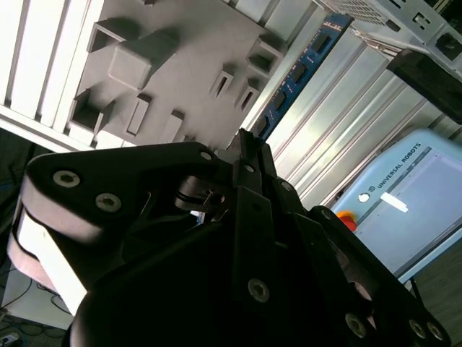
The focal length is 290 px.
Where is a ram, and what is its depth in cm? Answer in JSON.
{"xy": [296, 72], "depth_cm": 15.2}
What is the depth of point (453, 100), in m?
0.228
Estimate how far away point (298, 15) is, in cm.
32.2
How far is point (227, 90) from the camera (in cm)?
36.6
